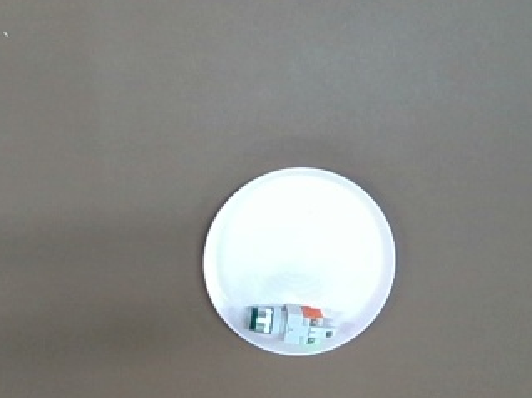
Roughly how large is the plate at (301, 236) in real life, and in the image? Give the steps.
Physical size: about 18.3 cm
Edge pixels: (204, 261), (393, 261)
Apparent size = 393 - 204 = 189 px
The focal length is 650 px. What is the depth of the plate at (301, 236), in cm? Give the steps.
Distance from the camera = focal length * physical size / apparent size = 650 * 18.3 / 189 = 62.9 cm
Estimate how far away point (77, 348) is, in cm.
66.5
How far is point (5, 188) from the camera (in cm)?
64.0
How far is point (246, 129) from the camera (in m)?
0.621
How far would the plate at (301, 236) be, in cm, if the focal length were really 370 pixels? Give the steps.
Distance from the camera = focal length * physical size / apparent size = 370 * 18.3 / 189 = 35.8 cm
